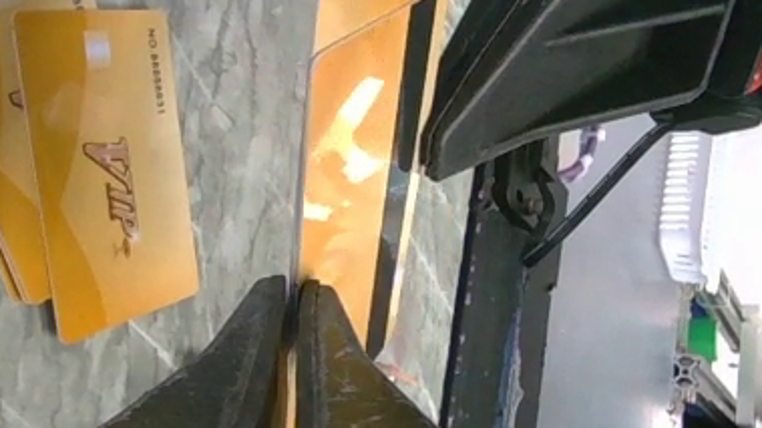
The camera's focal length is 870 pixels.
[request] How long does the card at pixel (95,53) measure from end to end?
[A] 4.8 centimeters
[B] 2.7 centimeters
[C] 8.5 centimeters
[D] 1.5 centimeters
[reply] [C]
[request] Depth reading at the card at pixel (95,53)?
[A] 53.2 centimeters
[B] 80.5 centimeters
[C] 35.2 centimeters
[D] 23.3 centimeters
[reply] [D]
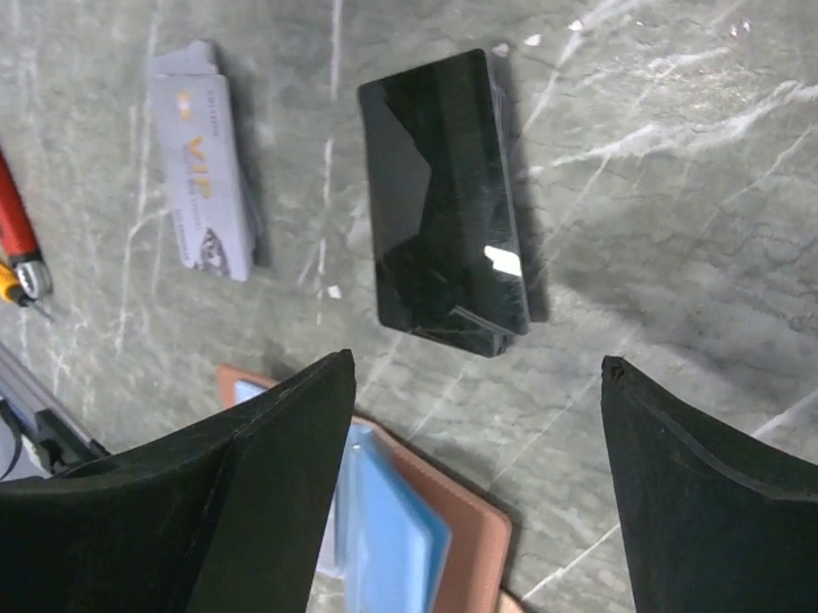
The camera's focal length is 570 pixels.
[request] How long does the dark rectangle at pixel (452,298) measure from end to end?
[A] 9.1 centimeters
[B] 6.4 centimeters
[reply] [A]
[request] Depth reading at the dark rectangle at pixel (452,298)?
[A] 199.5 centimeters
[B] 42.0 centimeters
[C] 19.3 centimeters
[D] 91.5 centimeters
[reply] [C]
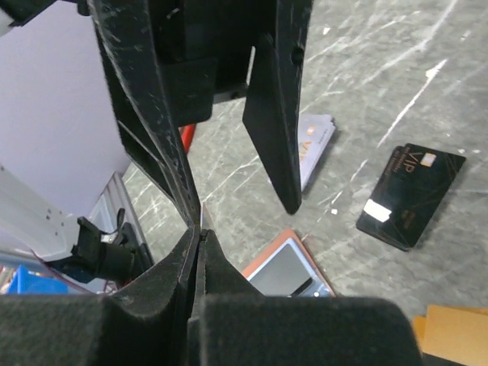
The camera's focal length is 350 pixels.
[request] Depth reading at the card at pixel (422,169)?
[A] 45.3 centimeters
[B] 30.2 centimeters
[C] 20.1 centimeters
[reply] [B]
